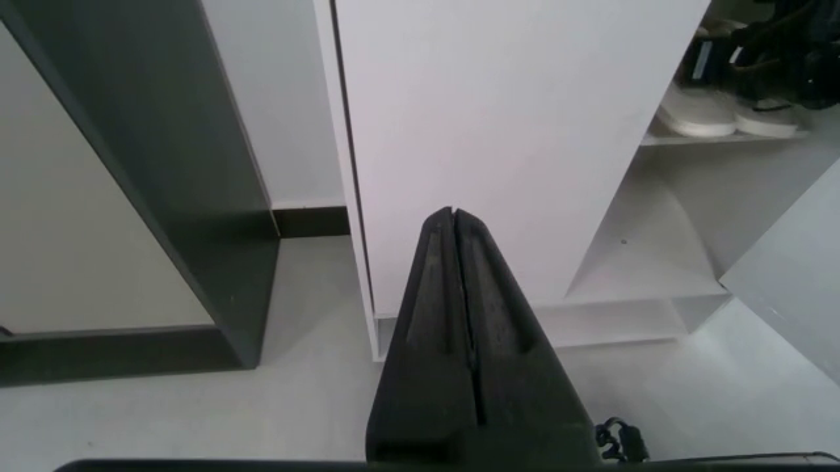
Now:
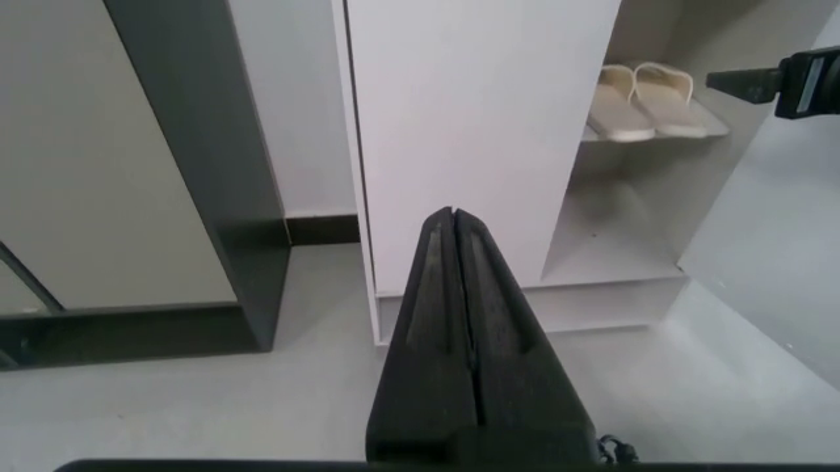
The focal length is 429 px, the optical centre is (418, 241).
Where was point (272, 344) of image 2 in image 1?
[258, 358]
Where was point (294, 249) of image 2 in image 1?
[283, 242]
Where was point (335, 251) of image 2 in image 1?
[329, 244]
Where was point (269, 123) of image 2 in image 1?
[248, 104]
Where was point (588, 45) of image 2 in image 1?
[663, 35]
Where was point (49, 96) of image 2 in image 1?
out of view
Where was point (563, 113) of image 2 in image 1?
[617, 121]
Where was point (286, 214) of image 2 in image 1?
[273, 205]
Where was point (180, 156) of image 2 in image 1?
[123, 172]
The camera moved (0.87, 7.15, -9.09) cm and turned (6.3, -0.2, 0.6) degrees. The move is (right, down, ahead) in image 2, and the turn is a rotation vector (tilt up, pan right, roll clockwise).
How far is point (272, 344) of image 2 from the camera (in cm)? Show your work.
In image 1: (258, 358)
Lens distortion: small
With the camera's turn undone = (258, 358) rotated by (-6.3, 0.2, -0.6) degrees = (255, 412)
Shift in y = 412 - 344 = 68 px
Pixels from centre = 412 - 241 = 171 px
Depth = (focal length × move down - pixels from centre × move ahead) / shift = (429 × 7.15 - 171 × (-9.09)) / 68 = (3067.35 - (-1554.39)) / 68 = 4621.74 / 68 = 68.0 cm
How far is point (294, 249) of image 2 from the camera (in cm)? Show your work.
In image 1: (283, 242)
Lens distortion: small
With the camera's turn undone = (283, 242) rotated by (-6.3, 0.2, -0.6) degrees = (284, 291)
Shift in y = 291 - 249 = 42 px
Pixels from centre = 291 - 241 = 50 px
Depth = (focal length × move down - pixels from centre × move ahead) / shift = (429 × 7.15 - 50 × (-9.09)) / 42 = (3067.35 - (-454.5)) / 42 = 3521.85 / 42 = 83.9 cm
